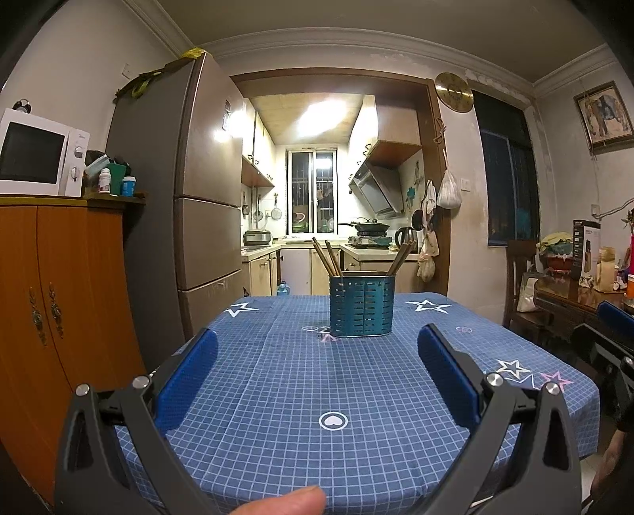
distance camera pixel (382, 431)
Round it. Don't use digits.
Twenty-four centimetres
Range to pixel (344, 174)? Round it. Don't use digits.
Three hundred fifty-five centimetres
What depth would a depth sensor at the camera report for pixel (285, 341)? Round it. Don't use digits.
Fifty-one centimetres
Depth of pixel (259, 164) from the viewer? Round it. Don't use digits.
Two hundred fifty-two centimetres
